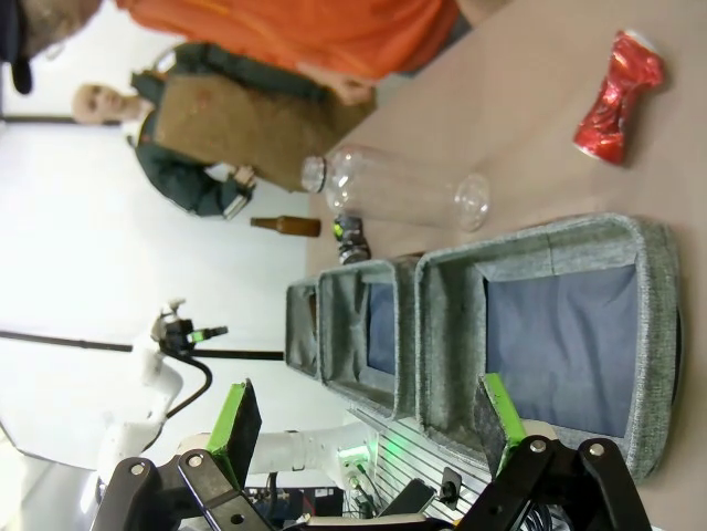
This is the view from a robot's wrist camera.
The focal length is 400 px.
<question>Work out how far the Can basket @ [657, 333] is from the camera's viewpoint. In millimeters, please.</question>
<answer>225 mm or so.</answer>
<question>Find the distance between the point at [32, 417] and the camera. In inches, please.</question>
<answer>The depth is 51.6 in.</answer>
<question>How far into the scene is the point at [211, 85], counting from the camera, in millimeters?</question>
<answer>Maybe 1203 mm.</answer>
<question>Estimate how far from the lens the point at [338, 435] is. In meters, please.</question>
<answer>That's 1.015 m.</answer>
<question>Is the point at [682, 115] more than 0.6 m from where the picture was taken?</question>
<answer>no</answer>
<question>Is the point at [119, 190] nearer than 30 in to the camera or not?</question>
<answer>no</answer>
